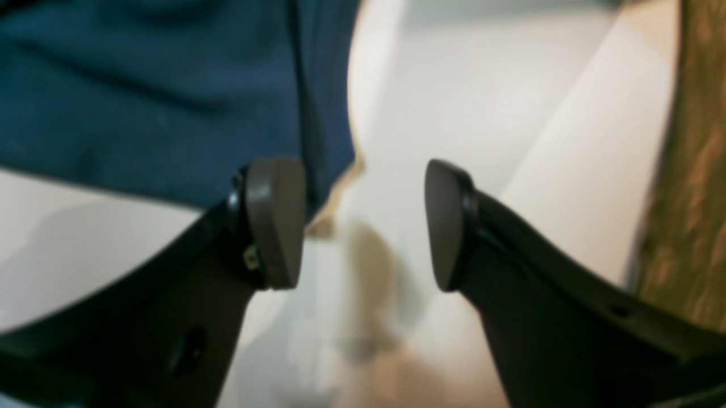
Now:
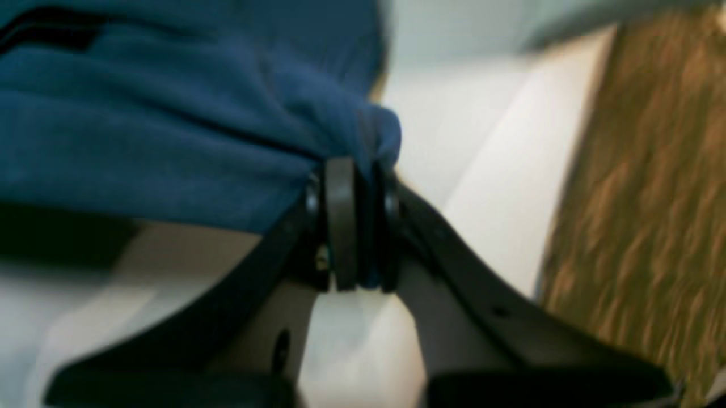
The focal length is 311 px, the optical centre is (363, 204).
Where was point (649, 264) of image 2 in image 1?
out of view
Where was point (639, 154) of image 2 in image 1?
out of view
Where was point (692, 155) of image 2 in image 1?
out of view
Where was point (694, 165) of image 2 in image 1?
out of view
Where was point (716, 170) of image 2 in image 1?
out of view
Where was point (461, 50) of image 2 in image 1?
out of view
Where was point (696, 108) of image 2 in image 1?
out of view
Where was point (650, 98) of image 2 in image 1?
out of view
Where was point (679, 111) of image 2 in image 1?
out of view
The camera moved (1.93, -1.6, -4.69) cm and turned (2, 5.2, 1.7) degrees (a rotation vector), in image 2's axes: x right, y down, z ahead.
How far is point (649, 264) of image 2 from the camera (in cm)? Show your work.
Same point in image 1: out of view, so can't triangulate
Depth by eye ~ 39.5 cm
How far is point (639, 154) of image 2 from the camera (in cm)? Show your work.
Same point in image 1: out of view, so can't triangulate
Depth by eye ~ 36.7 cm
